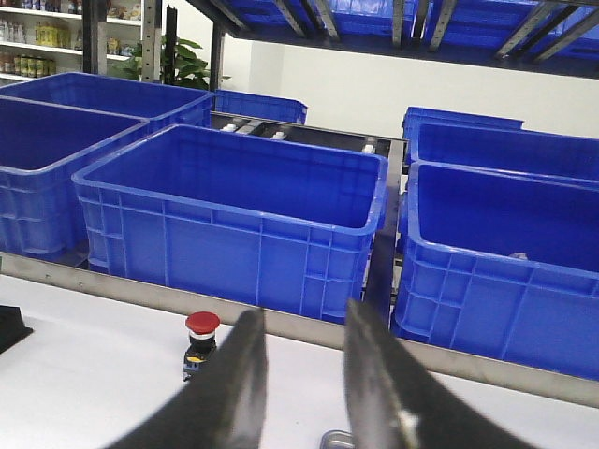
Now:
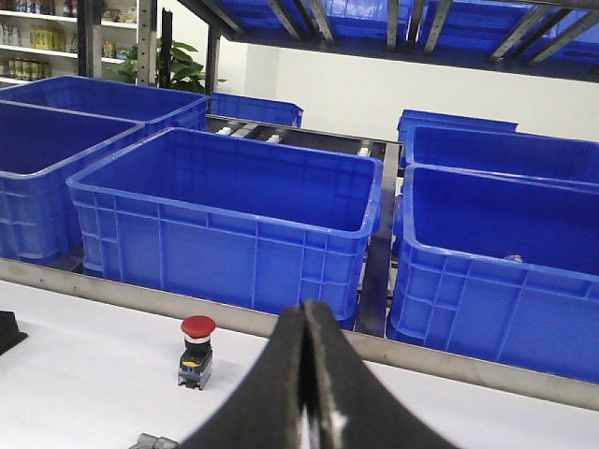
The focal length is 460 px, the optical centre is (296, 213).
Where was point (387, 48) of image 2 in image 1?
[392, 44]
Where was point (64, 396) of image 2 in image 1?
[69, 390]
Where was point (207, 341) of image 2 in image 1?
[211, 337]
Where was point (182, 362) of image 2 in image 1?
[187, 358]
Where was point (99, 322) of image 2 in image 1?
[104, 317]
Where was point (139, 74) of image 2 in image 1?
[144, 71]
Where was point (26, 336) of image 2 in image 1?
[32, 331]
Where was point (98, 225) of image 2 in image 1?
[103, 221]
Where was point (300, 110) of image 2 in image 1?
[305, 107]
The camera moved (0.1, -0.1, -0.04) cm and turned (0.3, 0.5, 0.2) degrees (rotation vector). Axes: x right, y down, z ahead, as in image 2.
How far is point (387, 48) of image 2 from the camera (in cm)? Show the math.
Same point in image 1: (392, 44)
Lens distortion: small
Without the rotation = (392, 44) rotated by (-0.3, -0.5, -0.2) degrees = (387, 47)
Disparity in y = 47 - 48 = -1 px, too small to triangulate
Depth by eye: about 230.6 cm
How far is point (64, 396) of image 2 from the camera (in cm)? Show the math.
Same point in image 1: (69, 390)
Lens distortion: small
Without the rotation = (69, 390) rotated by (-0.3, -0.5, -0.2) degrees = (64, 394)
Disparity in y = 394 - 396 = -2 px, too small to triangulate
Depth by eye: about 49.5 cm
